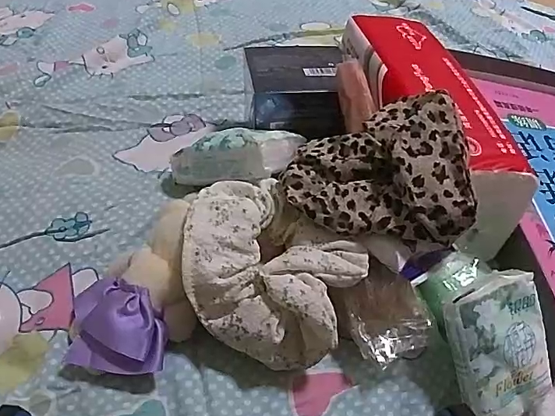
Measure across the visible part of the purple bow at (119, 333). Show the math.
Actual span ≈ 4.8 cm
Edges: (112, 375), (128, 281)
Span in the image = √((128 - 112)² + (375 - 281)²) = 95 px
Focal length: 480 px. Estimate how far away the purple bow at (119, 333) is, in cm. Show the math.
Depth = focal length × actual span / span in the image = 480 × 4.8 / 95 = 24.3 cm
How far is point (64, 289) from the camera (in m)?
0.271
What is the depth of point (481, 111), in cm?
25.8
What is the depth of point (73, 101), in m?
0.367
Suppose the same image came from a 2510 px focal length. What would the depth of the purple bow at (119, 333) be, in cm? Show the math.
Depth = focal length × actual span / span in the image = 2510 × 4.8 / 95 = 126.8 cm
